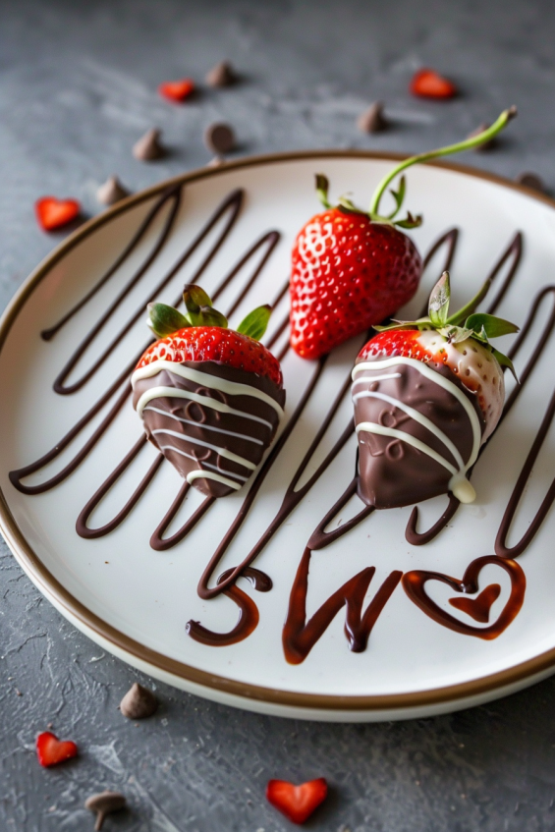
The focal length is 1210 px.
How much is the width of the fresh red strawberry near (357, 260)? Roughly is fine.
4cm
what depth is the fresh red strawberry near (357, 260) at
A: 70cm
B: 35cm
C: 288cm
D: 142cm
B: 35cm
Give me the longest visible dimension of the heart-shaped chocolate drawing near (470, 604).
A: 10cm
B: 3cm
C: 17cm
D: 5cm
B: 3cm
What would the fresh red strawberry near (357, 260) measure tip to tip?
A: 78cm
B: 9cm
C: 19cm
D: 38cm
B: 9cm
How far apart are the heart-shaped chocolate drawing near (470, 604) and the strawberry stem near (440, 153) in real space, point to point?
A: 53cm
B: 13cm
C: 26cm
B: 13cm
